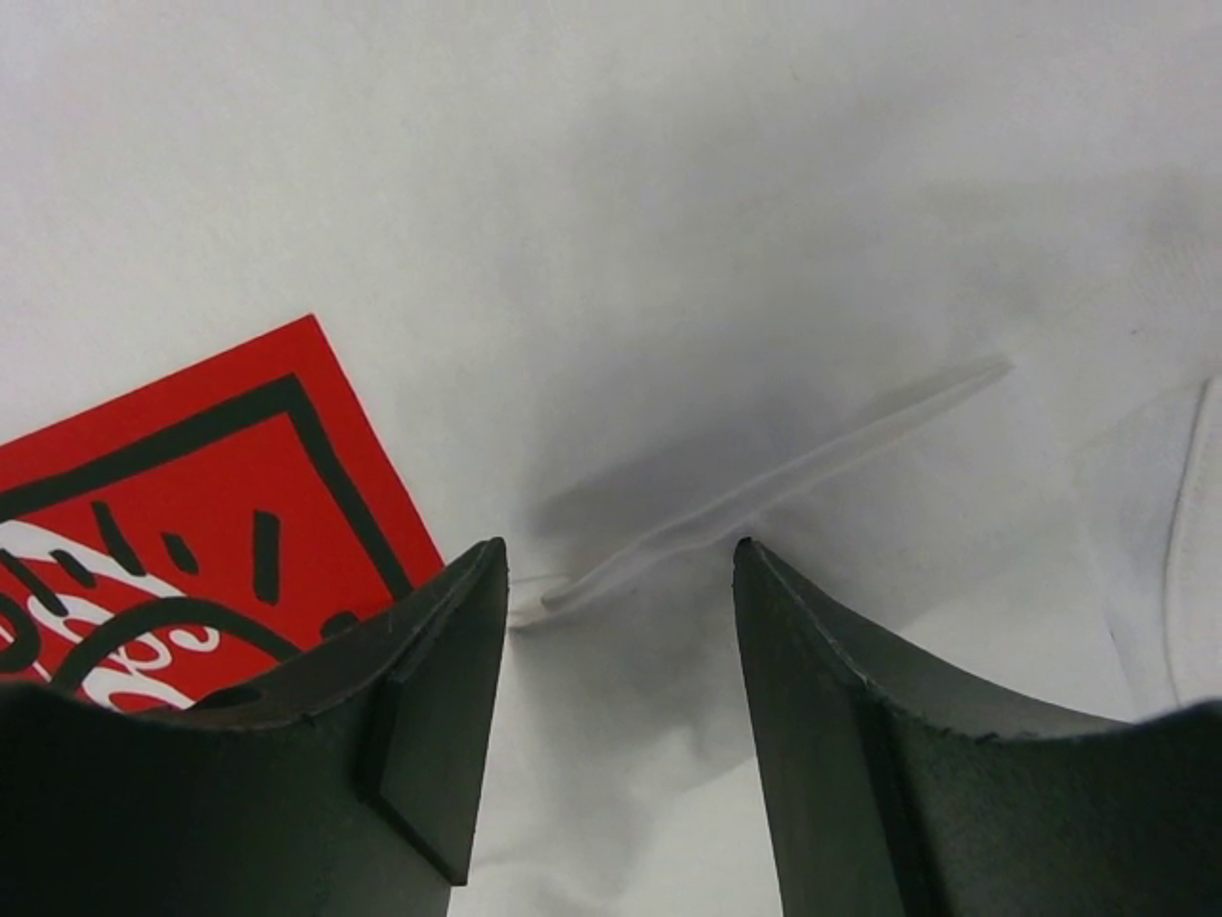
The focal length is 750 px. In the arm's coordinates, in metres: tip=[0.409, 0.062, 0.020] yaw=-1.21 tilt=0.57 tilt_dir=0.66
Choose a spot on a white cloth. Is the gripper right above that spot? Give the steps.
White cloth: at (617, 253)
Spot straight below the gripper: (628, 541)
Error right in the picture ~ -0.002 m
Error up in the picture ~ 0.058 m
Picture right, in the arm's axes = (cos(yaw), sin(yaw)) = (cos(-1.21), sin(-1.21)) = (0.353, -0.936)
Picture up, in the arm's axes = (-sin(yaw), cos(yaw)) = (0.936, 0.353)
Move = error right * picture right + error up * picture up = -0.002 * (0.353, -0.936) + 0.058 * (0.936, 0.353) = (0.054, 0.022) m
Target = tip + move = (0.409, 0.062) + (0.054, 0.022) = (0.463, 0.084) m
Distance to move = sqrt(0.054**2 + 0.022**2) = 0.058 m
Lined up (within 0.02 m)? 0.058 >= 0.02, so no
